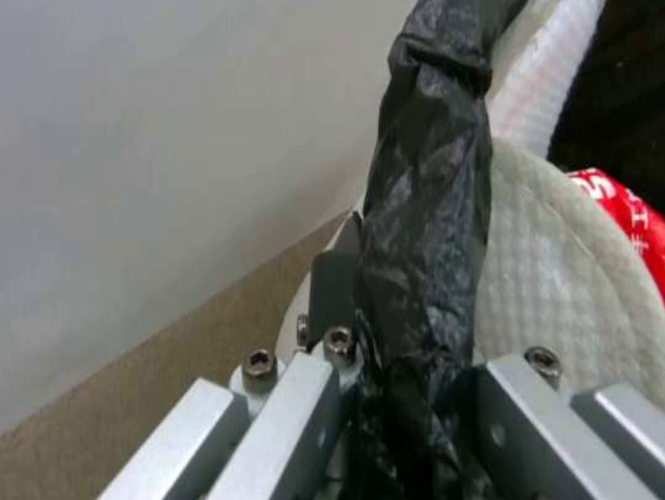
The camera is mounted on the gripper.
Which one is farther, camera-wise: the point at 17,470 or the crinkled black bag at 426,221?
the point at 17,470
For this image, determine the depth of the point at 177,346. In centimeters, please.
41 cm
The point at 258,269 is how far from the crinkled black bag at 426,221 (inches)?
15 in
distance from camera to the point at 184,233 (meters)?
0.37 m
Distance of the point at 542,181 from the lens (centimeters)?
12 cm
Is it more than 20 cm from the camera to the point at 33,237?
yep
